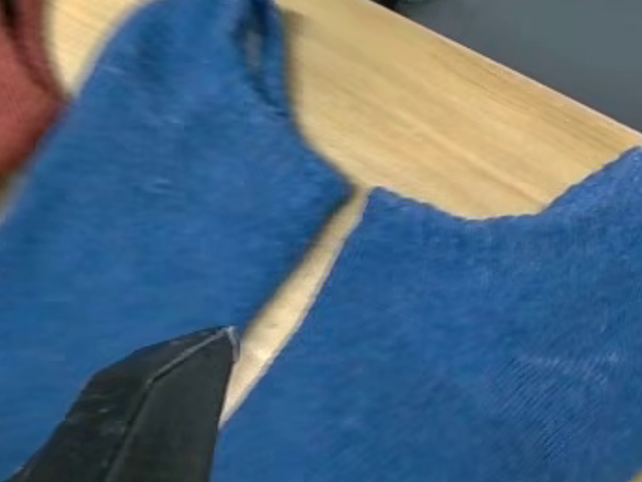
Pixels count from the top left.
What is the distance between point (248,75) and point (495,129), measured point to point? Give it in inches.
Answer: Roughly 2.9in.
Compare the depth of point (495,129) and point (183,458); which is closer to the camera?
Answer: Going with point (183,458).
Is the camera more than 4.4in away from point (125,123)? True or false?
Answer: true
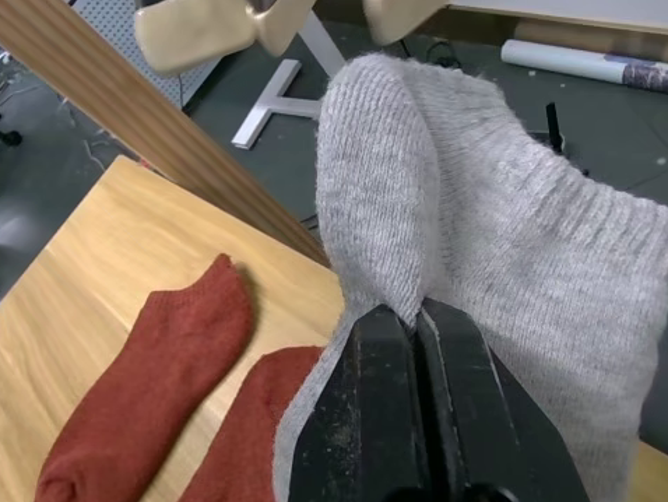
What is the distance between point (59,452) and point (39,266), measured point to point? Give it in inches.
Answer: Roughly 7.6in.
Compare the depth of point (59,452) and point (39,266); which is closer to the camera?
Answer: Going with point (59,452).
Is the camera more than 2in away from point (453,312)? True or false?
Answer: true
